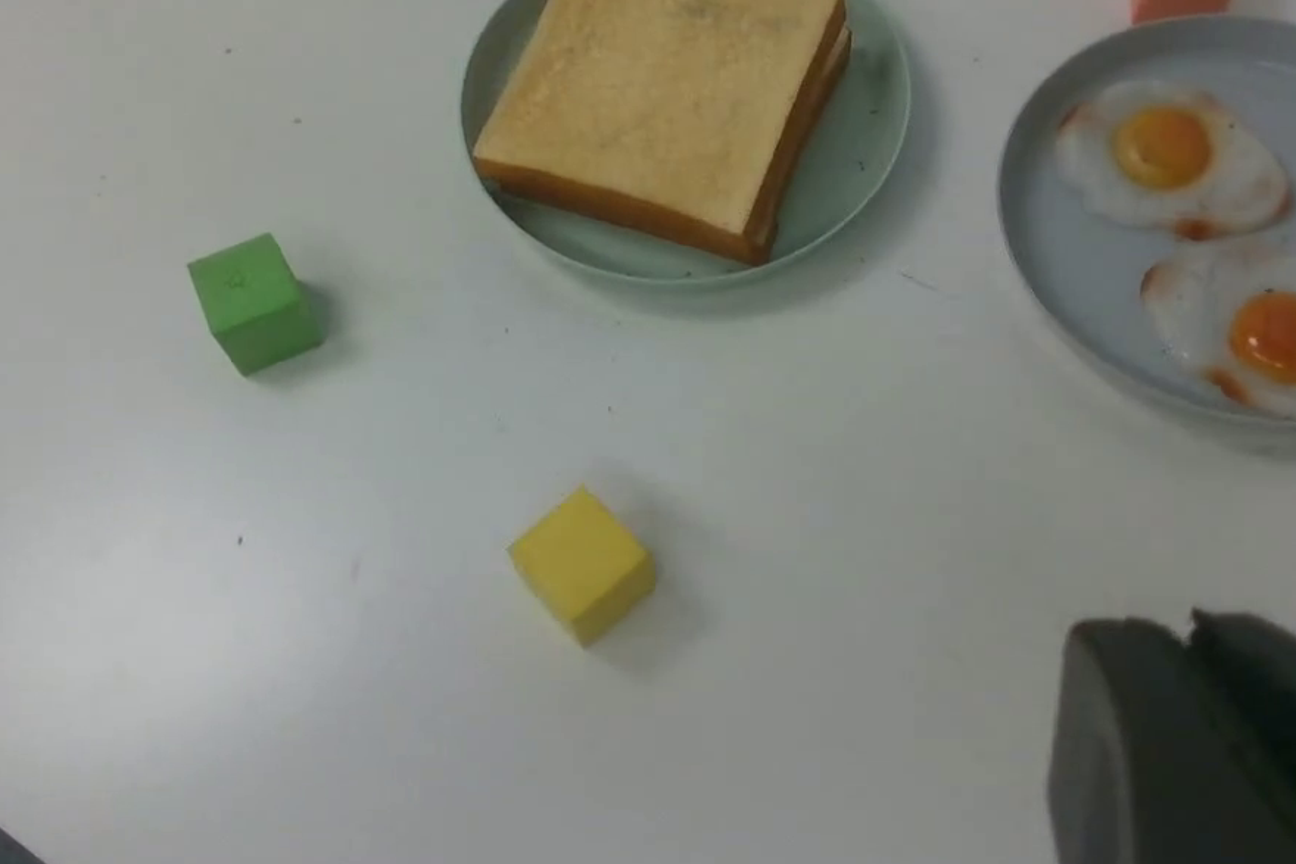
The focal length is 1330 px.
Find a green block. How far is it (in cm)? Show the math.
Position in the image: (254, 302)
Edges: (232, 246), (284, 361)
Size in the image = √((284 - 232)² + (361 - 246)²) = 126 px
Actual size ≈ 5.1 cm
Depth = focal length · actual size / size in the image = 1330 · 5.1 / 126 = 53.8 cm
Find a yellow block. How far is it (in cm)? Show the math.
Position in the image: (582, 564)
Edges: (541, 520), (626, 612)
Size in the image = √((626 - 541)² + (612 - 520)²) = 125 px
Actual size ≈ 4.6 cm
Depth = focal length · actual size / size in the image = 1330 · 4.6 / 125 = 48.9 cm
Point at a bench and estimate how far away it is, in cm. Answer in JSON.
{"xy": [374, 741], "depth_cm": 47.9}
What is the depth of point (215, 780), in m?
0.475
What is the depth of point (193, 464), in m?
0.530
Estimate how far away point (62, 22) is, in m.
0.637
